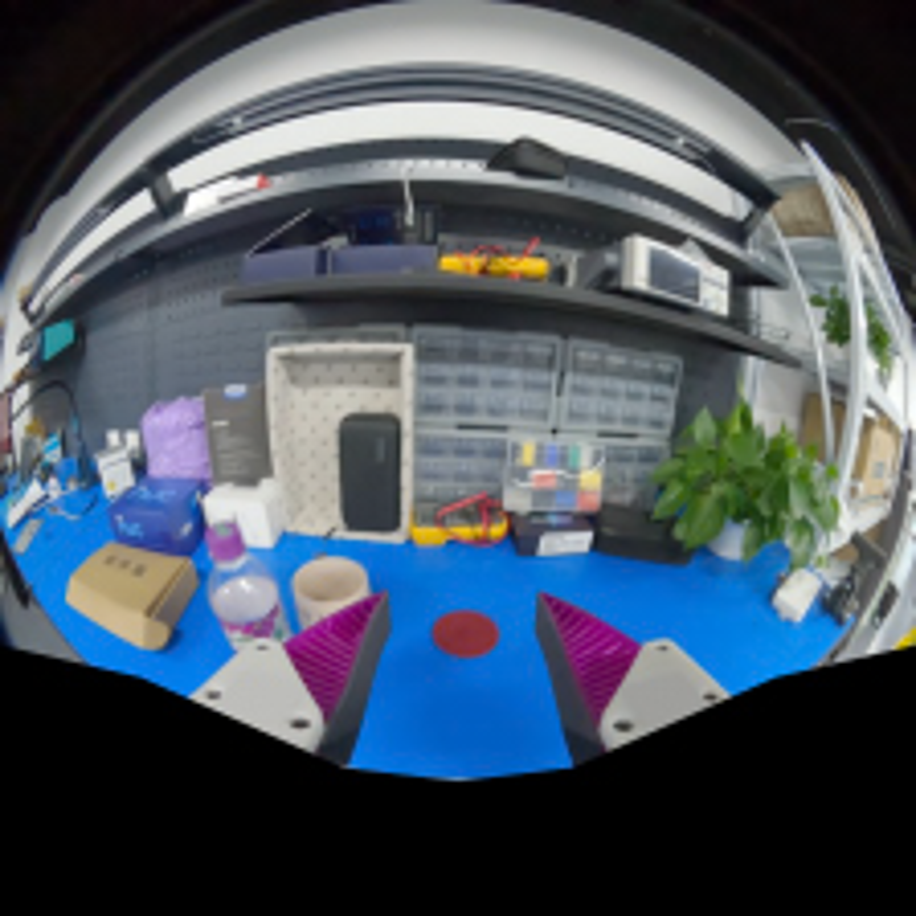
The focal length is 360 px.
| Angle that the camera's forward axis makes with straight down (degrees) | 70° |
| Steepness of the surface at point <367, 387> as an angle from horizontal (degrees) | 89° |
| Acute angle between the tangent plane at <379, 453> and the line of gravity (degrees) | 1° |
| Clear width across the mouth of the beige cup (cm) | 8.5 cm |
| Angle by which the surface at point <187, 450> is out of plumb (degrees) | 9° |
